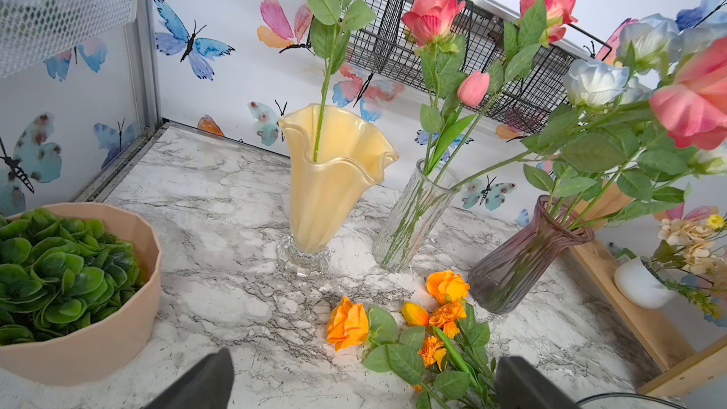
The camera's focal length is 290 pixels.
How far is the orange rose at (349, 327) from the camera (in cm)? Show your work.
Physical size ≈ 5.5 cm
Endpoints: (330, 318), (366, 336)
Size in pixels = √((366 − 330)² + (336 − 318)²) = 40 px
Depth = focal length × physical size / size in pixels = 290 × 5.5 / 40 = 39.9 cm
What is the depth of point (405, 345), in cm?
40.5
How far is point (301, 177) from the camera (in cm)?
33.6
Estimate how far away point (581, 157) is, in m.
0.29
